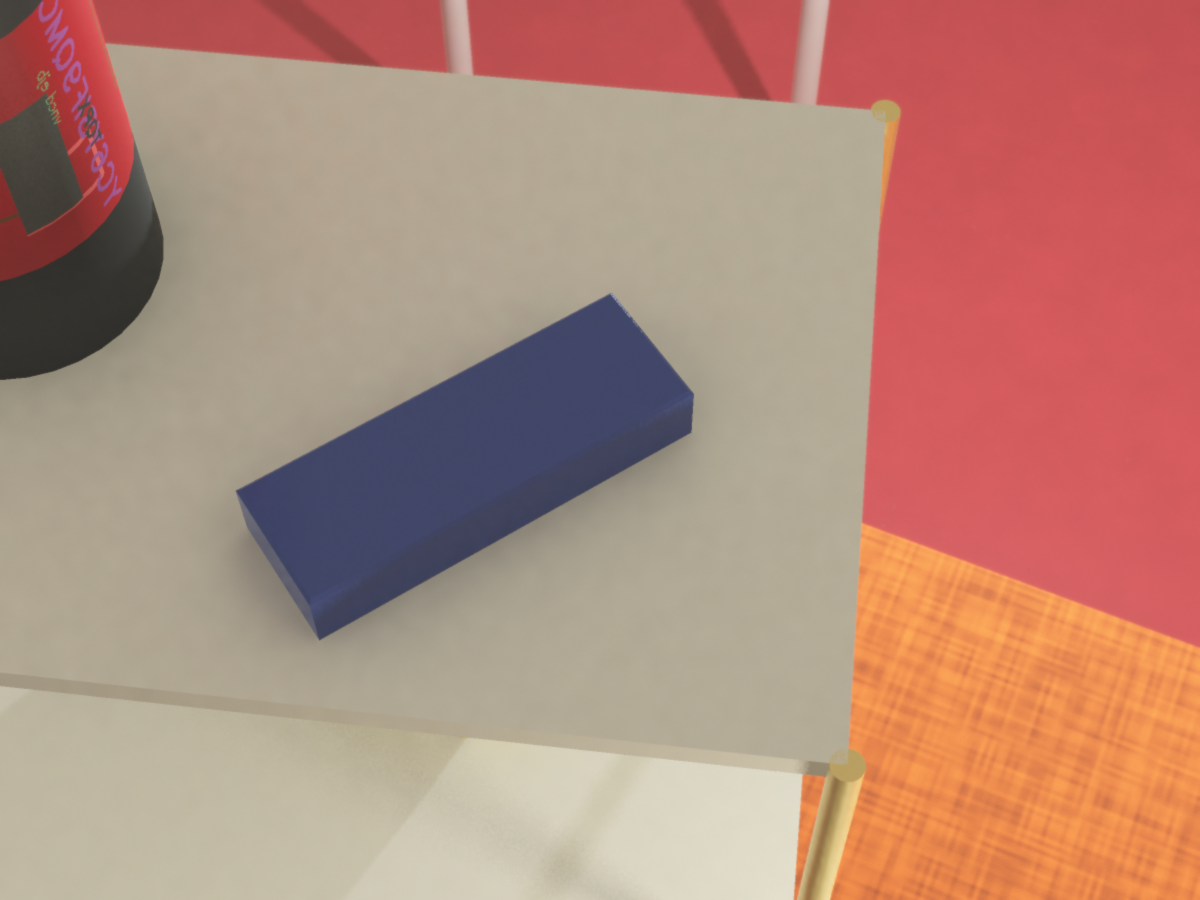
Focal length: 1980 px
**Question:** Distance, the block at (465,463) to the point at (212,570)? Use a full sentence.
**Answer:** The distance separating the block at (465,463) and the point at (212,570) is roughly 67 mm.

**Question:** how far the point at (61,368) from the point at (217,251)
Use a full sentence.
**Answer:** The distance from the point at (61,368) to the point at (217,251) is 52 mm.

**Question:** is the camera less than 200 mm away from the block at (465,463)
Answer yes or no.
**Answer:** No.

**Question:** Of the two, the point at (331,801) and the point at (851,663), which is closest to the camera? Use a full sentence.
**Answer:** Depth-wise, of the point at (331,801) and the point at (851,663), the nearer is the point at (851,663).

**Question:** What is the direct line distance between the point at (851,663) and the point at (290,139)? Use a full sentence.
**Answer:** The estimated distance from the point at (290,139) to the point at (851,663) is 217 mm.

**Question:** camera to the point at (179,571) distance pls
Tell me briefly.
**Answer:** The depth of the point at (179,571) is 478 mm.

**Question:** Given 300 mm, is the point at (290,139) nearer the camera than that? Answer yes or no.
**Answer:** No.

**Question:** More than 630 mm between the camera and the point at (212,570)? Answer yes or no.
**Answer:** No.

